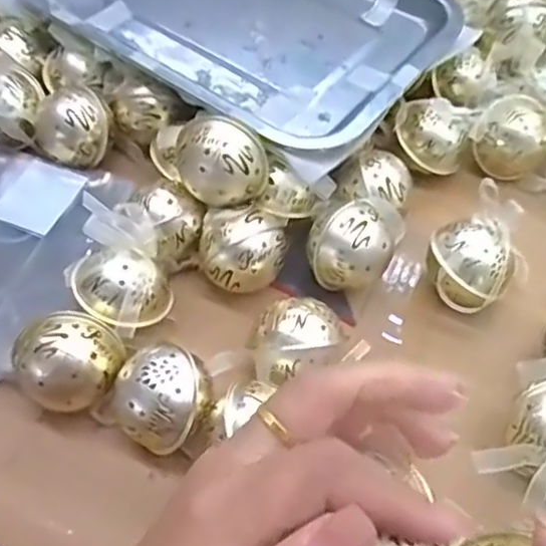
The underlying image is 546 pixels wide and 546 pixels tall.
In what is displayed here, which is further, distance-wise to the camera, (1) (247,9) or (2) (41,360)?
(1) (247,9)

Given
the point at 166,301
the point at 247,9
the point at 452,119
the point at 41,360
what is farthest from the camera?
the point at 247,9

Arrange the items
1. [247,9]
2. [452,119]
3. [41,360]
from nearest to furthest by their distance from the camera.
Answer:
[41,360] < [452,119] < [247,9]

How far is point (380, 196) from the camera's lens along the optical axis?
0.421 metres

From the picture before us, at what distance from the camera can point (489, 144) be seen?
47.9 centimetres

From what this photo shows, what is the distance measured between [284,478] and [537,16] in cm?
43.9

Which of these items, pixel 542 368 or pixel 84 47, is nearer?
pixel 542 368

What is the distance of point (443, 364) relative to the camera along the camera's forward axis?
1.352 feet

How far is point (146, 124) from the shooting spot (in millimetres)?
472

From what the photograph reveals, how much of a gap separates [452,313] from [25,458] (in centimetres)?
27.8

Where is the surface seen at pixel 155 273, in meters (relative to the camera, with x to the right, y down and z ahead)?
(-0.070, 0.000, 0.384)

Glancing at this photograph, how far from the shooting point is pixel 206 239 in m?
0.407

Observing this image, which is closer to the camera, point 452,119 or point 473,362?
point 473,362

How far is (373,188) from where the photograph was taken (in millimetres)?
423

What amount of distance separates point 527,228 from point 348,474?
359 millimetres

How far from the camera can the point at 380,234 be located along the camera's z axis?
1.309 feet

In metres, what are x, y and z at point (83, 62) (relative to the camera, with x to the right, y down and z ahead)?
(-0.140, -0.156, 0.484)

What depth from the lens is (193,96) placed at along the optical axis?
1.443ft

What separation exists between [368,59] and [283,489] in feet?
1.262

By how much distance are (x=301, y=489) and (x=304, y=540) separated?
1.3 centimetres

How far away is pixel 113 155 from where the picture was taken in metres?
0.495

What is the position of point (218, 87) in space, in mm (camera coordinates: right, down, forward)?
(-39, -131, 460)

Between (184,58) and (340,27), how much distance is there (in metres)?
0.125
